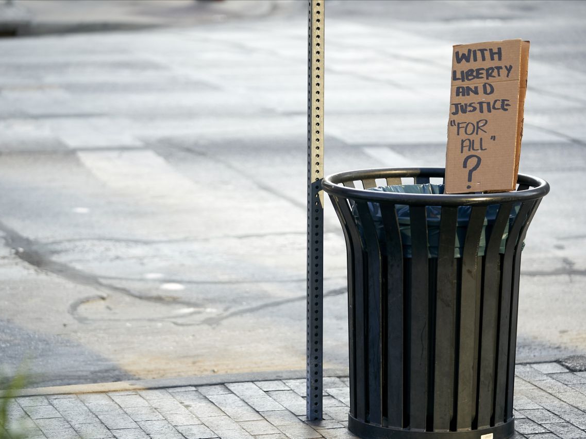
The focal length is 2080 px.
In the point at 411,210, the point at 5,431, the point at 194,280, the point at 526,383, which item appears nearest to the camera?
the point at 5,431

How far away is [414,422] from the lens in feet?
27.4

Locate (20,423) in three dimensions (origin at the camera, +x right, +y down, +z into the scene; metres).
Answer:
(-0.68, 0.51, 5.16)

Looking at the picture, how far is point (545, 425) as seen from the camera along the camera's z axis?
30.2 feet

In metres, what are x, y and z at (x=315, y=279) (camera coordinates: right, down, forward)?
(0.10, 0.27, 9.29)

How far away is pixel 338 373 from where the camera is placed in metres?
10.7

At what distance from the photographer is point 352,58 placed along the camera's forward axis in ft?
128

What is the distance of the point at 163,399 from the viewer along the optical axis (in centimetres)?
987

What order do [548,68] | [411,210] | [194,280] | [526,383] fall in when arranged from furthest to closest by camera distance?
[548,68], [194,280], [526,383], [411,210]

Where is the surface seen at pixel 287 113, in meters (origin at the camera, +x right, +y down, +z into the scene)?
(-0.08, -1.42, 27.77)

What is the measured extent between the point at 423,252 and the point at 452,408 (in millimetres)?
714

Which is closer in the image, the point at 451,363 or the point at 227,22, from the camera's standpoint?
the point at 451,363

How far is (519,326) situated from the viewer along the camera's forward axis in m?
12.6

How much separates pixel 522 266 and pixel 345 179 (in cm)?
628

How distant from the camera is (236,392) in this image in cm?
1006

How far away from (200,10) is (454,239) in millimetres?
52225

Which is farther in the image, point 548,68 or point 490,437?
point 548,68

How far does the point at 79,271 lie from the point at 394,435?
6.46 meters

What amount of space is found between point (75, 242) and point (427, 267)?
27.2 feet

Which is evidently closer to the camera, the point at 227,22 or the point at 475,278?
the point at 475,278

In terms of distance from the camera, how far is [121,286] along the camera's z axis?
14039mm

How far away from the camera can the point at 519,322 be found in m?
12.8

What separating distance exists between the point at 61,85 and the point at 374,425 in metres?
24.0
